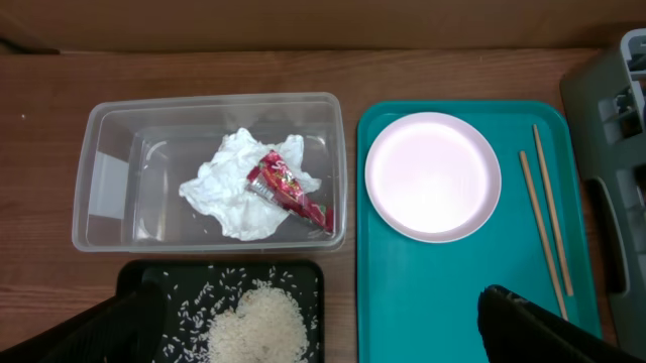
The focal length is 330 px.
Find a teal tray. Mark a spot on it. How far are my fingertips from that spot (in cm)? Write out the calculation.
Where the fingertips would meet: at (320, 298), depth ≈ 9.5 cm
Teal tray: at (422, 280), depth ≈ 44.4 cm
Ahead = object depth - fingertip depth = 44.4 - 9.5 = 34.9 cm
Right of the fingertips ≈ 13.4 cm
Down from the fingertips ≈ 10.0 cm
Total distance = √(ahead² + right² + down²) = √(34.9² + 13.4² + 10.0²) = 38.7 cm
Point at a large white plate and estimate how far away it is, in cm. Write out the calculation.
Position in the image: (434, 180)
Edges: (365, 177), (501, 177)
Size in pixels = 501 - 365 = 136 px
True size ≈ 18.8 cm
Distance = focal length · true size / size in pixels = 330 · 18.8 / 136 = 45.6 cm
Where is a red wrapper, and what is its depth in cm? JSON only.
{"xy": [275, 185], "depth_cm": 42.7}
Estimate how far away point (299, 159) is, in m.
0.476
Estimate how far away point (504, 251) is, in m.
0.448
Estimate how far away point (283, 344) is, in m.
0.429
